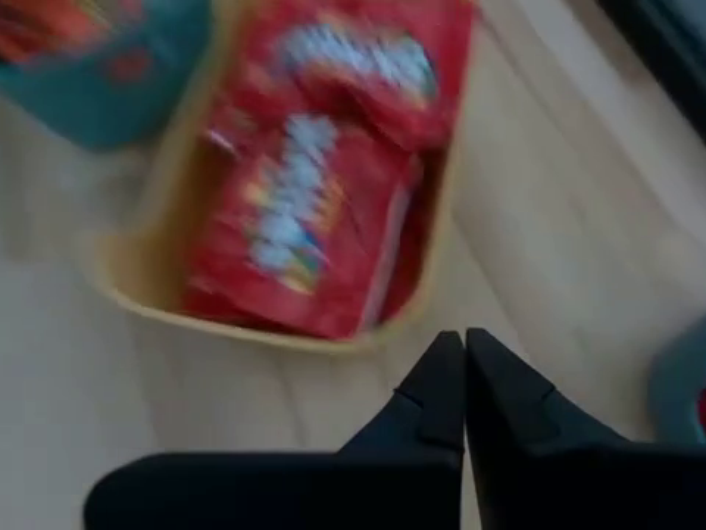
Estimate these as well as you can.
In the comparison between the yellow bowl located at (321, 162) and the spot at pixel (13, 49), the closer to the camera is the yellow bowl located at (321, 162).
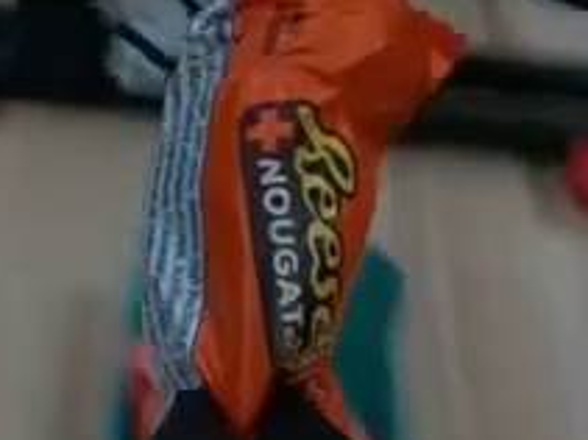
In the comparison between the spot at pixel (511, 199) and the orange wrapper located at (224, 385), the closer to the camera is the orange wrapper located at (224, 385).
